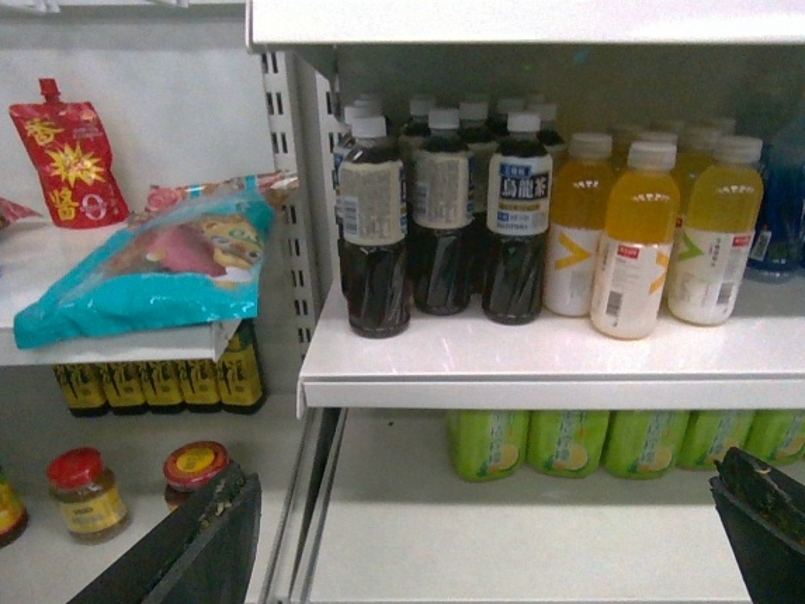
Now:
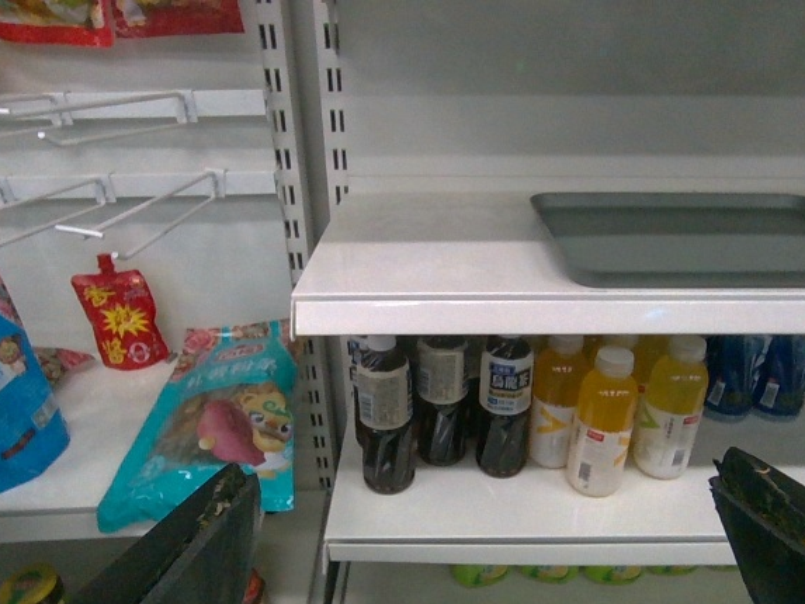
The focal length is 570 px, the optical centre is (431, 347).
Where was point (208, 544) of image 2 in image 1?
on the gripper
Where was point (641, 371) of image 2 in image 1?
[679, 187]
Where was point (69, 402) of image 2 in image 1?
[6, 252]
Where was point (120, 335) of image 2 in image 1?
[70, 183]
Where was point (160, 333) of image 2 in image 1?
[119, 187]
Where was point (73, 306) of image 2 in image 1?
[18, 158]
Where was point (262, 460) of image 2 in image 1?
[222, 273]
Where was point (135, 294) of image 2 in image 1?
[87, 133]
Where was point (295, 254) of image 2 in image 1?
[274, 95]
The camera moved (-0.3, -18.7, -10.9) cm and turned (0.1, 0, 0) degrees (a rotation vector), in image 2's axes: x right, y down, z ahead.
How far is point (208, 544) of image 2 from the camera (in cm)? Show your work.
Same point in image 1: it moves with the camera, so can't triangulate
Depth ≈ 8.2 cm
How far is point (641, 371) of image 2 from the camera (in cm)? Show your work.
Same point in image 1: (679, 187)
Lens distortion: small
With the camera's turn undone = (679, 187) rotated by (-0.1, 0, 0) degrees = (679, 188)
Shift in y = 188 - 371 = -183 px
Pixels from centre = 188 - 347 = -159 px
Depth = (focal length × move down - pixels from centre × move ahead) / shift = (570 × (-18.7) - (-159) × (-10.9)) / (-183) = (-10659 - 1733.1) / (-183) = -12392.1 / (-183) = 67.7 cm
